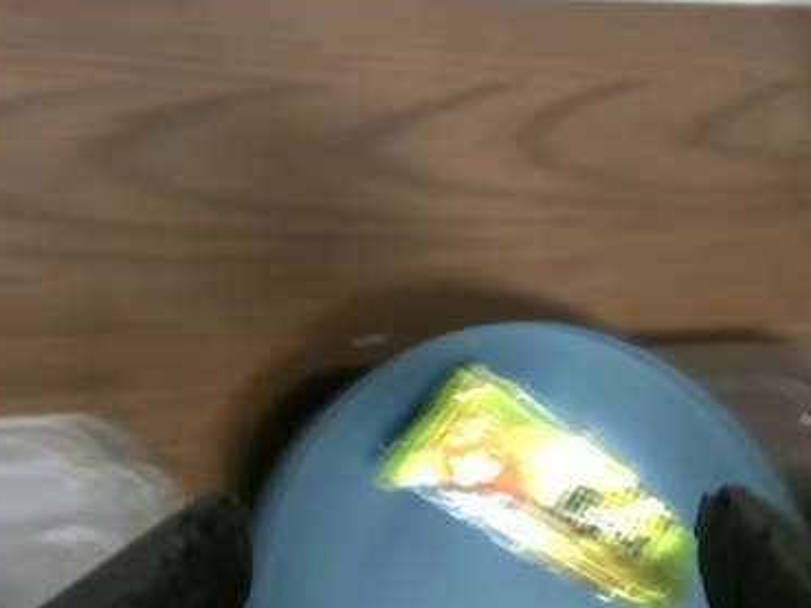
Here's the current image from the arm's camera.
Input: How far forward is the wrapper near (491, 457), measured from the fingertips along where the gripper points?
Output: 15.4 cm
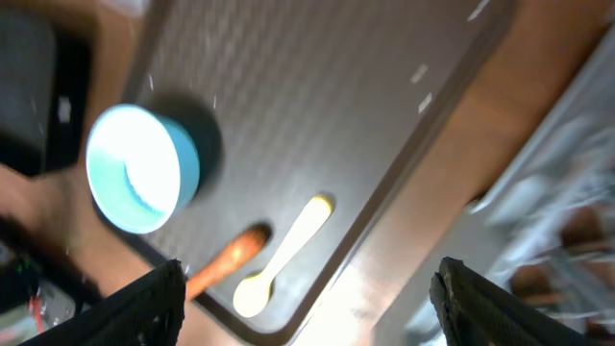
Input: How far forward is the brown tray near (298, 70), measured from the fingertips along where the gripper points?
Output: 22.3 cm
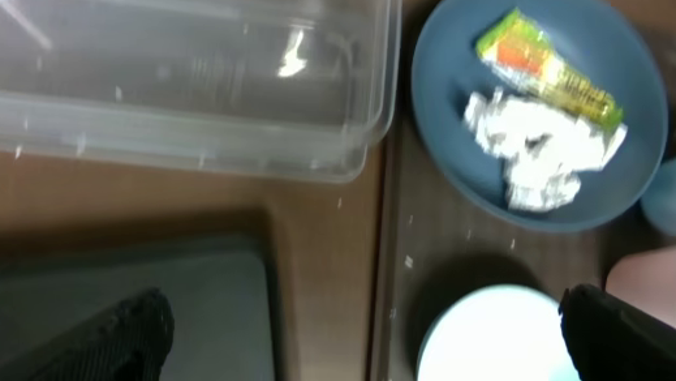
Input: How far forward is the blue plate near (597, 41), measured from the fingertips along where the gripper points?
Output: 28.7 cm
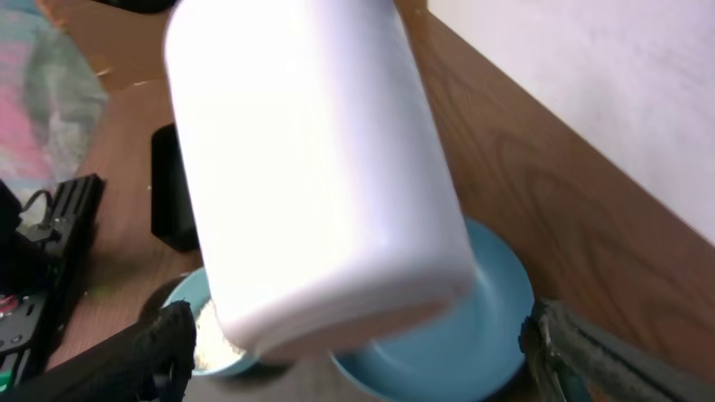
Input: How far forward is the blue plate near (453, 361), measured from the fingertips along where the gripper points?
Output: 17.8 cm
